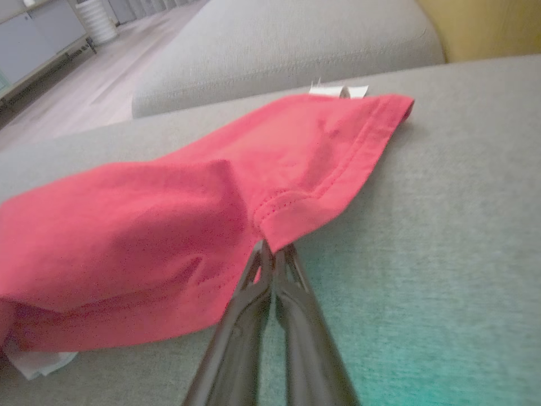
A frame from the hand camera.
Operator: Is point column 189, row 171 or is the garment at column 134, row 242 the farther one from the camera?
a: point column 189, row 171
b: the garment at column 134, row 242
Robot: a
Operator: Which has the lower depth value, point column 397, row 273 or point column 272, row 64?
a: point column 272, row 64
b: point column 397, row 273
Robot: b
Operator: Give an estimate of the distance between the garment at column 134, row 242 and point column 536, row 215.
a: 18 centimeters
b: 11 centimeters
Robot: a
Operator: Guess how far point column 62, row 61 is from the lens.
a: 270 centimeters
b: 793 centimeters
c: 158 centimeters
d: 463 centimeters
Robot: a
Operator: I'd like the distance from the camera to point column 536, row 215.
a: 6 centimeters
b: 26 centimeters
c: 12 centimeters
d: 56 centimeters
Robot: c
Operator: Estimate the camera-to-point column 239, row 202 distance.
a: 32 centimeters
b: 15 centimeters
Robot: b
